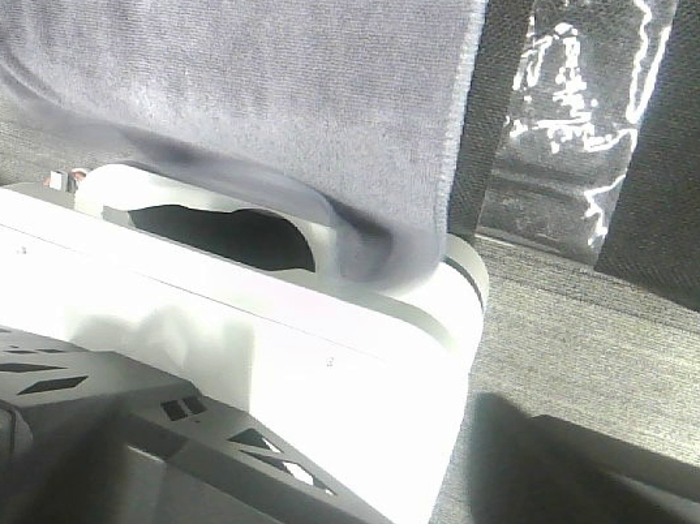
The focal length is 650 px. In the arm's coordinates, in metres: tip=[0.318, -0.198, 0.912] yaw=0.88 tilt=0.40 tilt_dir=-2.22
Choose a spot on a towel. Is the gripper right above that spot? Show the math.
Towel: at (205, 74)
Going straight down, the gripper lands at: (443, 214)
Error right in the picture ≈ -0.106 m
Error up in the picture ≈ 0.048 m
Picture right, in the arm's axes = (cos(yaw), sin(yaw)) = (cos(0.88), sin(0.88)) = (0.637, 0.771)
Picture up, in the arm's axes = (-sin(yaw), cos(yaw)) = (-0.771, 0.637)
Move = error right × picture right + error up × picture up = -0.106 × (0.637, 0.771) + 0.048 × (-0.771, 0.637) = (-0.105, -0.051) m
Goal = tip + move = (0.318, -0.198) + (-0.105, -0.051) = (0.213, -0.249) m
Length of the move = √((-0.105)² + (-0.051)²) = 0.117 m
Lined up (within 0.02 m)? 0.117 ≥ 0.02, so no
